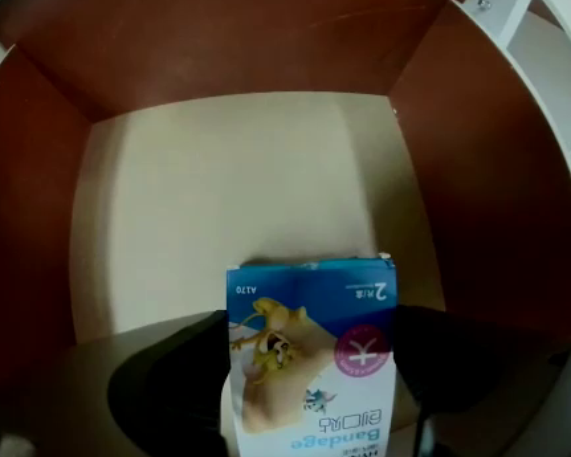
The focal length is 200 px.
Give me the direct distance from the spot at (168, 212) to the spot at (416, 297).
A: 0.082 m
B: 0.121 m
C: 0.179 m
C
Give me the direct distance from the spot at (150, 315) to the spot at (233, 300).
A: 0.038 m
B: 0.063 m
B
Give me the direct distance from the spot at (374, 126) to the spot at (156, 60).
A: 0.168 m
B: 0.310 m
A
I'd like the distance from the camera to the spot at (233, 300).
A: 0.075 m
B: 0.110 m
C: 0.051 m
B
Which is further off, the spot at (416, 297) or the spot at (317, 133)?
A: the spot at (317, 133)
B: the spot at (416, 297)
A
